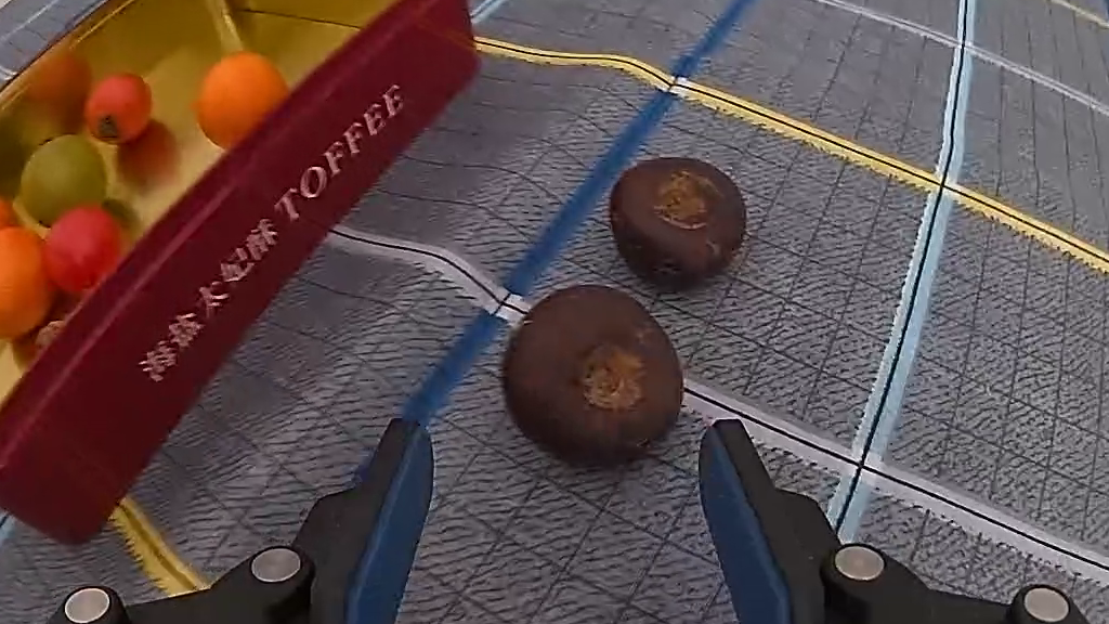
If this photo were rotated 90 degrees counterclockwise, would the dark brown fruit at (588, 372) end up below or above the orange at (239, 88)?
above

Looking from the camera, should the label 'the orange at (239, 88) is on the left of the dark brown fruit at (588, 372)' be rejected?
no

A shout from the camera bounces off each object. Which of the dark brown fruit at (588, 372) or the orange at (239, 88) sends its echo back slower?
the orange

